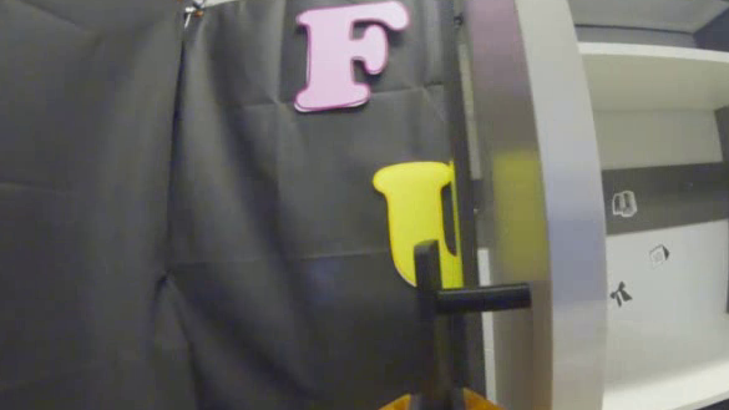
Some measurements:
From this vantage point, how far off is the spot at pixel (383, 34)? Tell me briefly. 25.3 inches from the camera.
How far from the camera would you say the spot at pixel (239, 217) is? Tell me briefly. Estimated at 26.4 inches.
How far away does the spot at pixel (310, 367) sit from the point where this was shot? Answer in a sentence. The camera is 24.6 inches from the spot at pixel (310, 367).
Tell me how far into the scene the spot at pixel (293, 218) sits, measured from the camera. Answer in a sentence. I'd estimate 25.6 inches.
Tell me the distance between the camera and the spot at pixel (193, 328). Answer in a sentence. It's about 26.0 inches away.
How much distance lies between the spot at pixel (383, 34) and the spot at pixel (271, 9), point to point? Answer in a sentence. It comes to 10.2 inches.
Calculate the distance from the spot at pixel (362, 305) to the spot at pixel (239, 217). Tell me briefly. About 10.5 inches.
